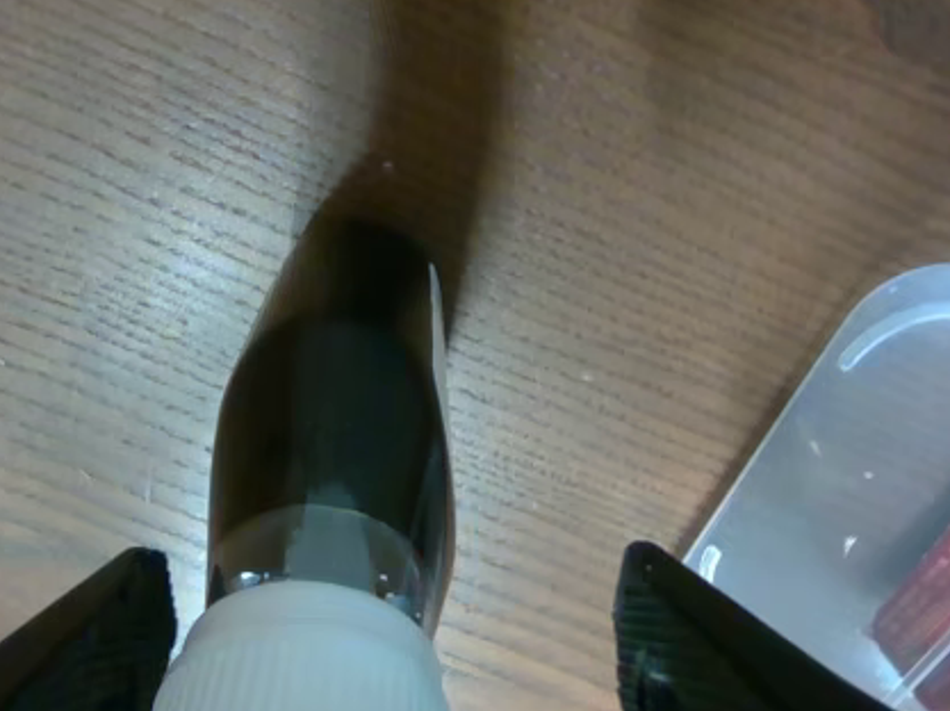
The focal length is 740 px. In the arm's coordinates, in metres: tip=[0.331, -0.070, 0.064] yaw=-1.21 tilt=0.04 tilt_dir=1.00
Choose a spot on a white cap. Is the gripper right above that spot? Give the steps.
White cap: at (306, 655)
Spot straight below the gripper: (380, 335)
Offset right in the picture ~ -0.005 m
Offset up in the picture ~ 0.015 m (as if seen from straight overhead; perspective puts the point's pixel below the landing spot)
Picture right, in the arm's axes = (cos(yaw), sin(yaw)) = (cos(-1.21), sin(-1.21)) = (0.353, -0.936)
Picture up, in the arm's axes = (-sin(yaw), cos(yaw)) = (0.936, 0.353)
Move = offset right * picture right + offset up * picture up = -0.005 * (0.353, -0.936) + 0.015 * (0.936, 0.353) = (0.012, 0.010) m
Target = tip + move = (0.331, -0.070) + (0.012, 0.010) = (0.343, -0.060) m
Length of the move = sqrt(0.012**2 + 0.010**2) = 0.016 m
Lined up (within 0.02 m)? 0.016 < 0.02, so yes
